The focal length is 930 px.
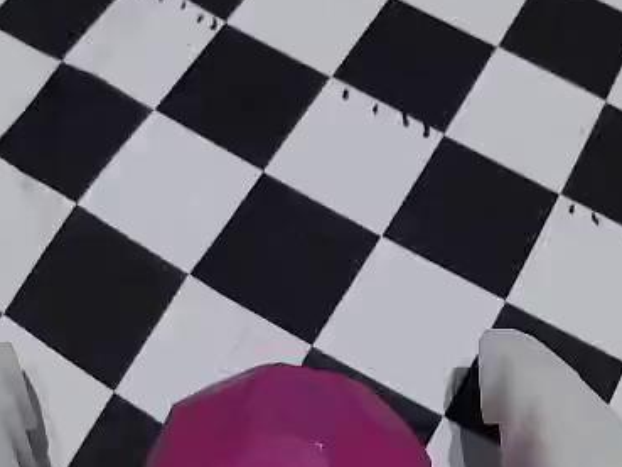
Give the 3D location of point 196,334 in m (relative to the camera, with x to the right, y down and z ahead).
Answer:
(-0.016, 0.014, 0.127)

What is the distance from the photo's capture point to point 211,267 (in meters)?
0.13

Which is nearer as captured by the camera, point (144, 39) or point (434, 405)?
point (434, 405)

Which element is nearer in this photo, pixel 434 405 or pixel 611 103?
pixel 434 405

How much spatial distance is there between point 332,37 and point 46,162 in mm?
51

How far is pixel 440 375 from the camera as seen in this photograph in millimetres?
125

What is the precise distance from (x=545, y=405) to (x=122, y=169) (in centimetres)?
7.4

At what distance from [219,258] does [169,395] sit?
0.02 metres

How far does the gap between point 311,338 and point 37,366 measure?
0.04m

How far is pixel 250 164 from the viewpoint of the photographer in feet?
0.45

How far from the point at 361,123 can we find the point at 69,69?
4.9 cm

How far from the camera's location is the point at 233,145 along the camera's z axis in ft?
0.46

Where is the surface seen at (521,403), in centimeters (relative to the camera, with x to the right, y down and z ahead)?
(2.3, 1.9, 9.7)

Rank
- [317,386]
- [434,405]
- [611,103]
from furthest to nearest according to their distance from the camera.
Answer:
[611,103], [434,405], [317,386]

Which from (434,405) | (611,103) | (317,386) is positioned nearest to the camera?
(317,386)

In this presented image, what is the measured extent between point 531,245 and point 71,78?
7.7cm

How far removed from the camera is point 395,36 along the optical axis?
0.487 feet

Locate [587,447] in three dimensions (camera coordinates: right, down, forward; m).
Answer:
(0.027, 0.021, 0.085)

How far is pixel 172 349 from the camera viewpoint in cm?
12.6

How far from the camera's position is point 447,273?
13.1 cm

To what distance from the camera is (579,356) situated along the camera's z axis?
12.6 cm

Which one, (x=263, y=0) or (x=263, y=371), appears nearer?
(x=263, y=371)

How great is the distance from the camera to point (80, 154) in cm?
13.9
